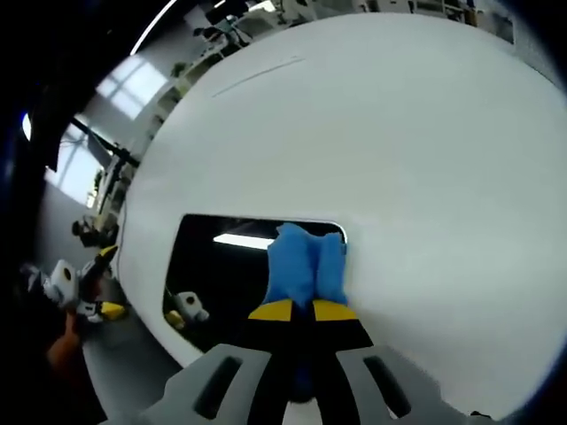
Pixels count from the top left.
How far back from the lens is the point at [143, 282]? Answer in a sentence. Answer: The image puts the point at [143, 282] at a depth of 259 millimeters.
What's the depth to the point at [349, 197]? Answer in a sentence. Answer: From the look of it, the point at [349, 197] is 154 millimeters from the camera.
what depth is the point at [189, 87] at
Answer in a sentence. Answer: From the look of it, the point at [189, 87] is 2872 millimeters from the camera.
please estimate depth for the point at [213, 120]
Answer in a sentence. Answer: Seen from the camera, the point at [213, 120] lies at a depth of 338 millimeters.
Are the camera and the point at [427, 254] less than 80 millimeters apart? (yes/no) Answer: No
